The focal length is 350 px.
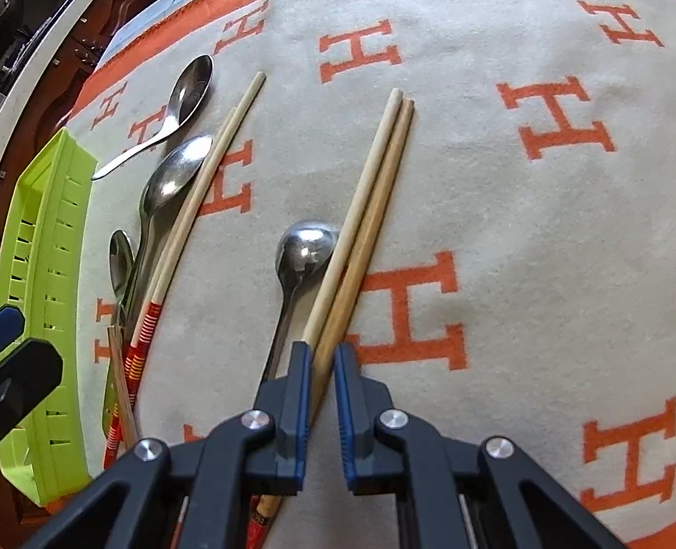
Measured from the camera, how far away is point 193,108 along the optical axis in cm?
19.8

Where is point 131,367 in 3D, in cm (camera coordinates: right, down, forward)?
(-11.4, 5.3, 16.3)

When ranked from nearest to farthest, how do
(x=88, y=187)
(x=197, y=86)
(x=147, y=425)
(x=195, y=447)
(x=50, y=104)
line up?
(x=195, y=447) → (x=147, y=425) → (x=197, y=86) → (x=88, y=187) → (x=50, y=104)

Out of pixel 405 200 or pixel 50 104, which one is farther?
pixel 50 104

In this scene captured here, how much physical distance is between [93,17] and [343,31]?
670mm

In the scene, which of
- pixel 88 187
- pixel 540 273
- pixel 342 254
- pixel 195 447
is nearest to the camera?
pixel 195 447

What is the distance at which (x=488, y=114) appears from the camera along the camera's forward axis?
132mm

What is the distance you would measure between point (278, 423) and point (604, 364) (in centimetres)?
11.2

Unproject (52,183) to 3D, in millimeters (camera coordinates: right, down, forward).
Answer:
(-220, -69, 193)

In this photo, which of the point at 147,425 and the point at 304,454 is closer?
the point at 304,454

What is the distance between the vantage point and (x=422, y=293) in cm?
12.6

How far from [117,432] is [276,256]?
146 millimetres

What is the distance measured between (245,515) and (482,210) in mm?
125

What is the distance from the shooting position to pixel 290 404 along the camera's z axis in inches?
3.39

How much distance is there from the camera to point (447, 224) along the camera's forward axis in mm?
128

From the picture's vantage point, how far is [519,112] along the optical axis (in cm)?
12.7

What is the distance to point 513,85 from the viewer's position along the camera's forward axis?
0.130 meters

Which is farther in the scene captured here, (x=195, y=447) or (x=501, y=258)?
(x=501, y=258)

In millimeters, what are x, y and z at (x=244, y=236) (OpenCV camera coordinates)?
(-45, -18, 161)

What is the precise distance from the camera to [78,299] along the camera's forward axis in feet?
0.680

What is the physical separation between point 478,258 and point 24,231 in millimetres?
391

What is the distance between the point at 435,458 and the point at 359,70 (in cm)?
17.8

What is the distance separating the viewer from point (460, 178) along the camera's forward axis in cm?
13.1
